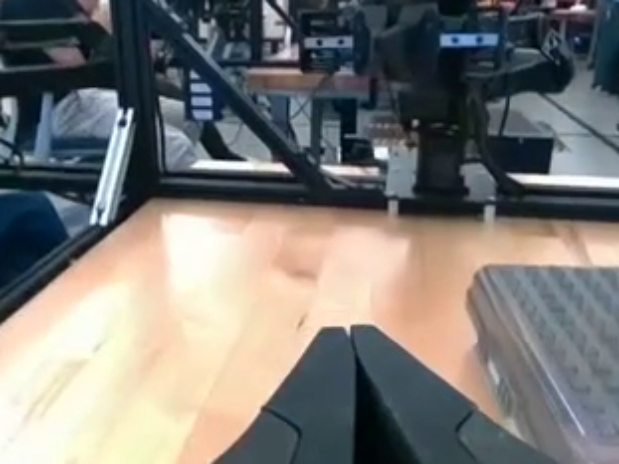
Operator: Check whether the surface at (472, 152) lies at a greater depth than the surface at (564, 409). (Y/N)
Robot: Y.
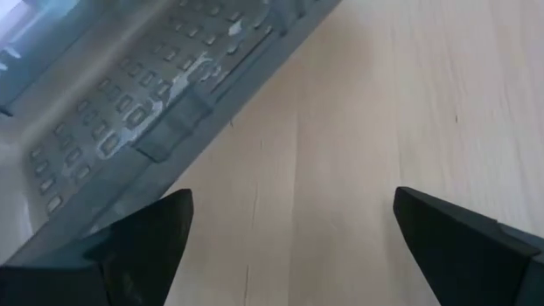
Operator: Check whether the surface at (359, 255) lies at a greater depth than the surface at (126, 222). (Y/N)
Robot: Y.
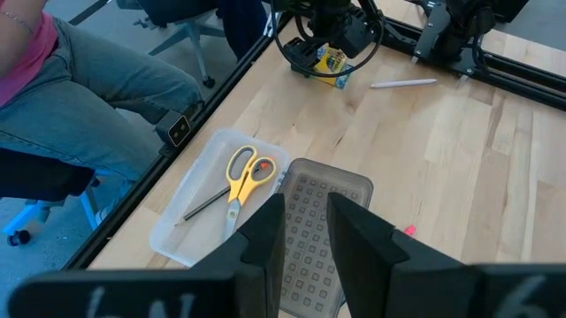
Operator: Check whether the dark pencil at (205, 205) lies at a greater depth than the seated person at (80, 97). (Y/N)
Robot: N.
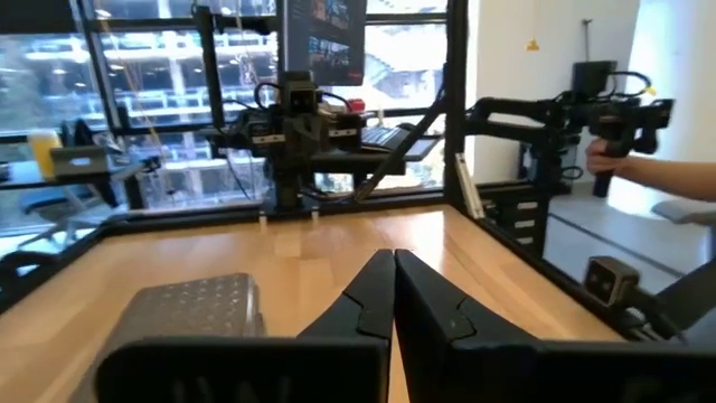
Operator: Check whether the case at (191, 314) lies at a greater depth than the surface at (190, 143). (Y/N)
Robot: N.
